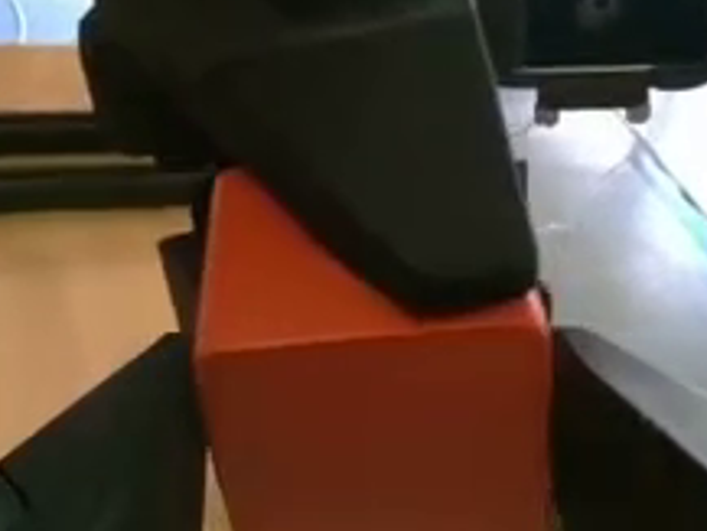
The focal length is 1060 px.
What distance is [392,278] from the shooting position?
106mm

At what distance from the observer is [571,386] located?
0.328ft

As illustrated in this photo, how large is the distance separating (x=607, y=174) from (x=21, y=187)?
82.79 inches

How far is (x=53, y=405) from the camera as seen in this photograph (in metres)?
0.505

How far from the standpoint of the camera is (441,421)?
0.108 meters

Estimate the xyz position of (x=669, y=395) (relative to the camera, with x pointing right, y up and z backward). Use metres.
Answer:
(0.026, -0.011, -0.091)

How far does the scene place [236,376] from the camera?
0.336ft

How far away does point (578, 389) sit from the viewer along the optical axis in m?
0.098

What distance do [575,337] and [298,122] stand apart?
3.7 centimetres

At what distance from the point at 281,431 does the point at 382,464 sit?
1.1 cm

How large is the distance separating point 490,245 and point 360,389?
0.019m

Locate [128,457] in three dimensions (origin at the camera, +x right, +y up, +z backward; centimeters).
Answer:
(-1.6, -1.4, -7.7)

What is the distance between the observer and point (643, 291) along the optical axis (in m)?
2.218

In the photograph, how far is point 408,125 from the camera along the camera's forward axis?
0.114m

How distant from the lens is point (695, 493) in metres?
0.077

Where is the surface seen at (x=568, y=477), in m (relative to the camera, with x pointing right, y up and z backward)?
(0.020, -0.019, -0.101)
